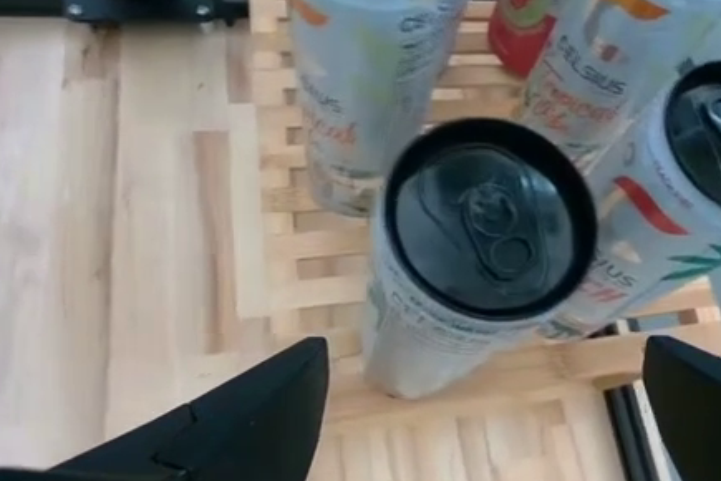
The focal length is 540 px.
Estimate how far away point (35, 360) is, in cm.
38.9
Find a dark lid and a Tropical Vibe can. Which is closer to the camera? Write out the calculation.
Dark lid: pixel (488, 208), depth ≈ 12.9 cm
Tropical Vibe can: pixel (377, 10), depth ≈ 15.7 cm
Comparison: 12.9 < 15.7
Closer to the camera: dark lid
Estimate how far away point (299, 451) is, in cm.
9.0
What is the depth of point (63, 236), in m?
0.424
